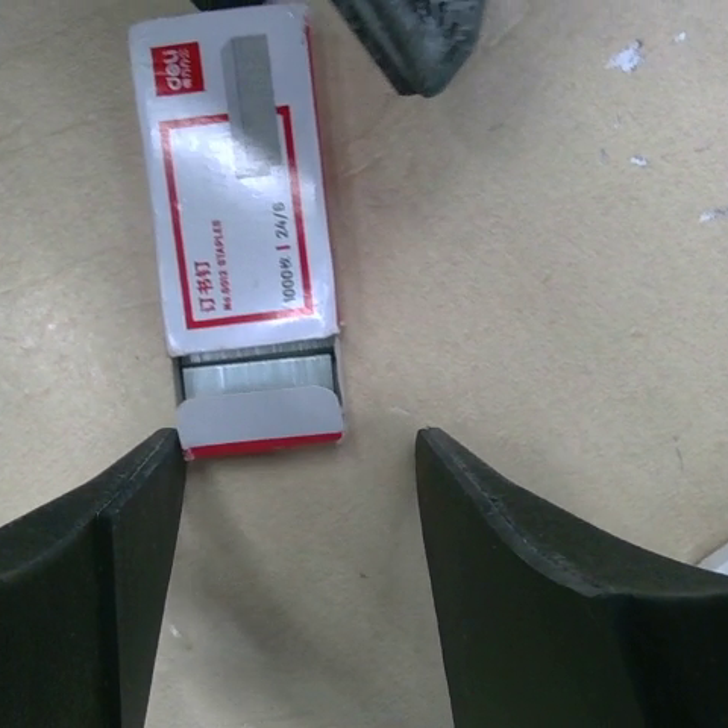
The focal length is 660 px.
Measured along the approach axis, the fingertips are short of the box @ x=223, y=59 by 56 mm.
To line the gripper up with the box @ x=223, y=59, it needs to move 16 mm left.
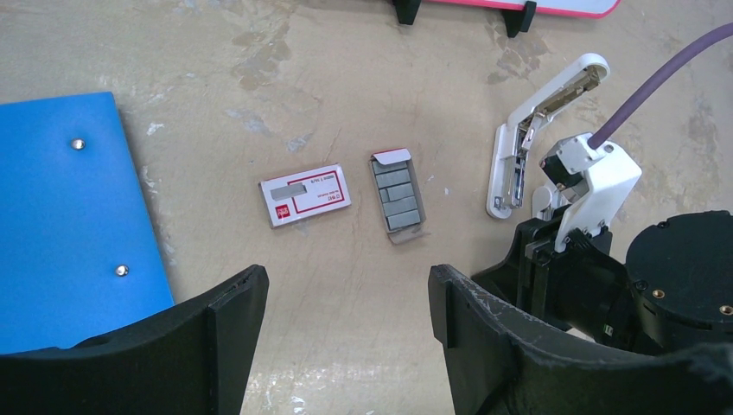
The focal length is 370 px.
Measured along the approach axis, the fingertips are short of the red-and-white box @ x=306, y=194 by 133 mm.
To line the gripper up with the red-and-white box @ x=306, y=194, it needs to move 45 mm left.
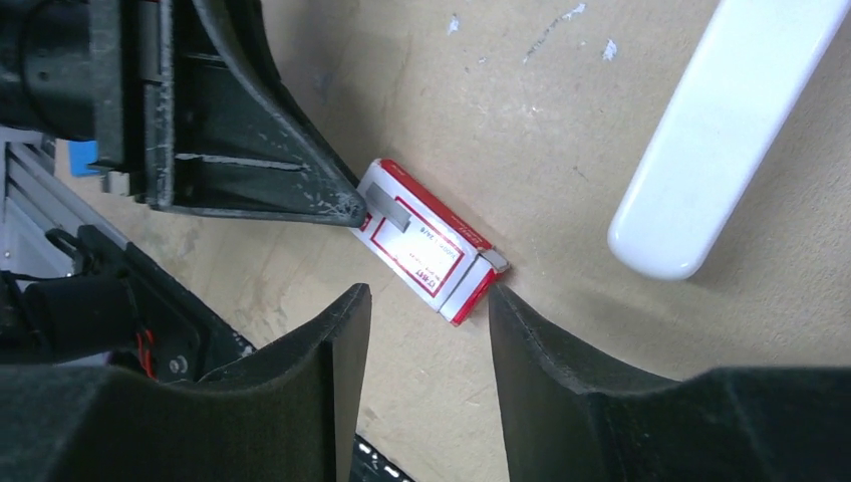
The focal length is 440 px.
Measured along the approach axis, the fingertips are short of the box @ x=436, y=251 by 39 mm.
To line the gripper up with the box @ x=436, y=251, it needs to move 3 mm right.
